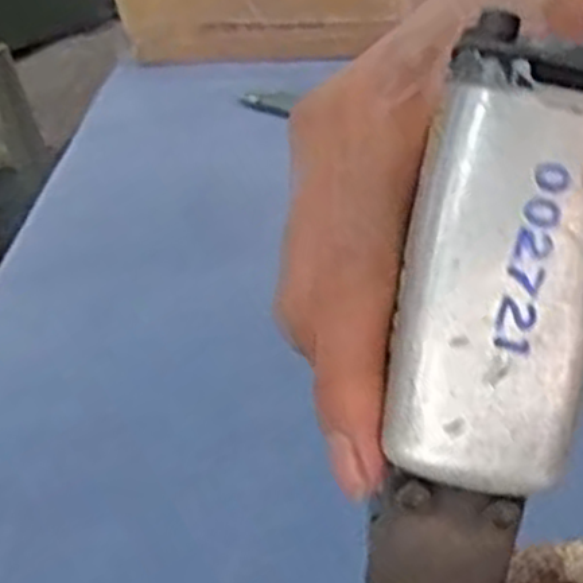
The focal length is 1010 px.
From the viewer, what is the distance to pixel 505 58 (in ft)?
0.607

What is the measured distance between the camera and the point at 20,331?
74.2 cm

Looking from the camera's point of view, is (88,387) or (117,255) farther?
(117,255)

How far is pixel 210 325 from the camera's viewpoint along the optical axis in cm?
70.2

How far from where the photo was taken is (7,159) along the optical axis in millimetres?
1694

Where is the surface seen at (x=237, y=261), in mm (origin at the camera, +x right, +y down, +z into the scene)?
(-39, -22, 756)

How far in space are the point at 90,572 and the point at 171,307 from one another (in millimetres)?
227

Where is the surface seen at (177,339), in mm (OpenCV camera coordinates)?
(-76, 33, 698)

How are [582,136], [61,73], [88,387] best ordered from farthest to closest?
[61,73] > [88,387] > [582,136]

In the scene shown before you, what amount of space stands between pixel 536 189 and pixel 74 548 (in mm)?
442

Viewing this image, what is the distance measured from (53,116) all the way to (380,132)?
67.56 inches

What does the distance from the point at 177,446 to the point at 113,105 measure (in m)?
0.494

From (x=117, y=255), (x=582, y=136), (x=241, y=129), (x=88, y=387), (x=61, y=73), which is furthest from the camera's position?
(x=61, y=73)

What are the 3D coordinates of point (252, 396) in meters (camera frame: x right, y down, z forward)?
(-0.023, 0.066, 0.639)

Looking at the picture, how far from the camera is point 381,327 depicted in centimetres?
21.0

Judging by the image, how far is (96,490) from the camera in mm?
601

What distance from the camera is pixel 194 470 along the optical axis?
599mm

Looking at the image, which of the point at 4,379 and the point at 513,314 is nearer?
the point at 513,314

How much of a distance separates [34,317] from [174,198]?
0.508 feet

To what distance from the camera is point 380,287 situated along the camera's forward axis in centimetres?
21.0

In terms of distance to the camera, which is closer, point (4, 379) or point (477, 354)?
point (477, 354)

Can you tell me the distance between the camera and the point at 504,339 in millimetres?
193

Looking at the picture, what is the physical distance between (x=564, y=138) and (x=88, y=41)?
1795 millimetres
